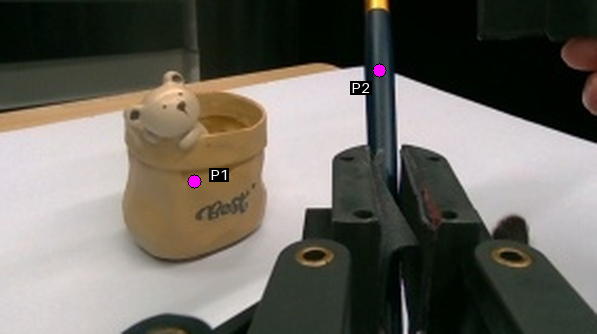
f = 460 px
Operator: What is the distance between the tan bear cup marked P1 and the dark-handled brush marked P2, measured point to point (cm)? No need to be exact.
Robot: 17
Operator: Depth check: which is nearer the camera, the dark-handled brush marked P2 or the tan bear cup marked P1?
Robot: dark-handled brush
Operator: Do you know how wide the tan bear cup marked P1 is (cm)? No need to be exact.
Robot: 7
